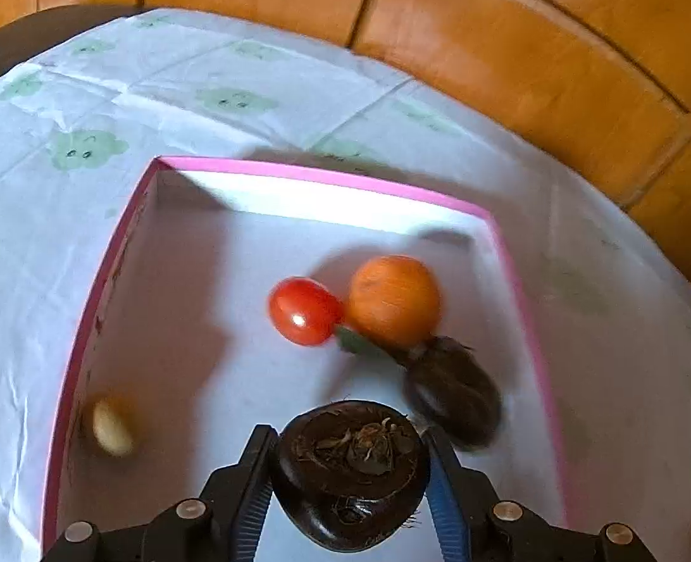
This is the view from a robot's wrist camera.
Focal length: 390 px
[INFO] greater camera distance (the spot at pixel [435, 44], the spot at pixel [597, 293]): The spot at pixel [435, 44].
[INFO] the spot at pixel [142, 463] depth from viewpoint: 114 millimetres.
[INFO] depth difference (the spot at pixel [24, 306] farther than the spot at pixel [414, 451]): 39 millimetres.
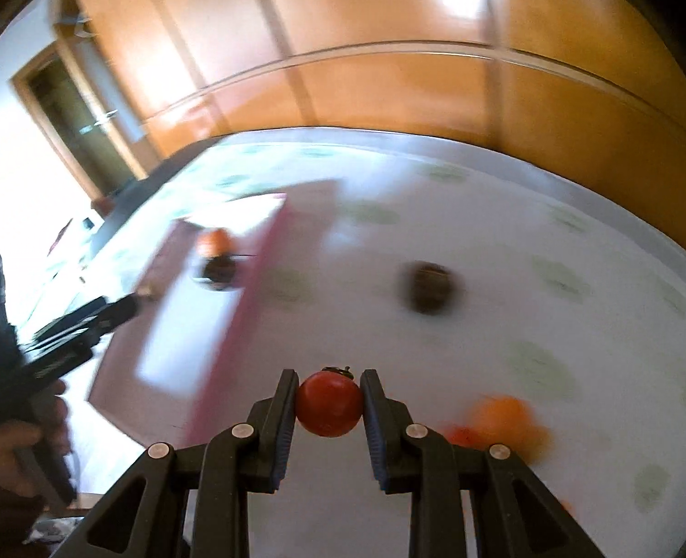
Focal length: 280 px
[INFO] greater camera distance (the spot at pixel [324, 62], the spot at pixel [340, 403]): The spot at pixel [324, 62].
[INFO] the spot at pixel [311, 231] depth from viewpoint: 304 millimetres.
[INFO] depth difference (the spot at pixel [232, 211] farther than the spot at pixel [229, 388]): 131 millimetres.
